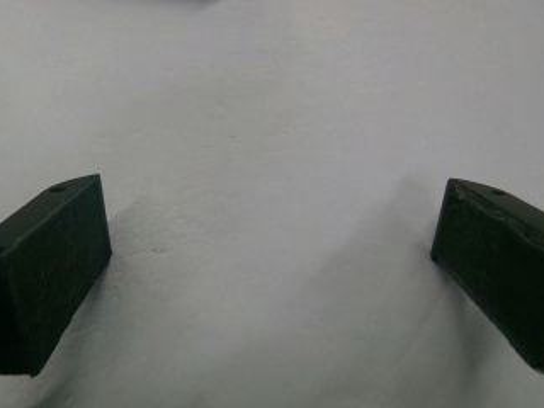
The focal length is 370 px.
* **camera depth of the surface at 211,322:** 91 mm.
* **farther object (the surface at 250,259 | the surface at 269,114):** The surface at 269,114.
* **the surface at 407,288 depth (from camera):** 100 mm.
* **the surface at 131,148 camera depth:** 110 mm.
* **the surface at 317,257 distance from viewpoint:** 101 mm.
* **the surface at 211,152 camera distance:** 112 mm.
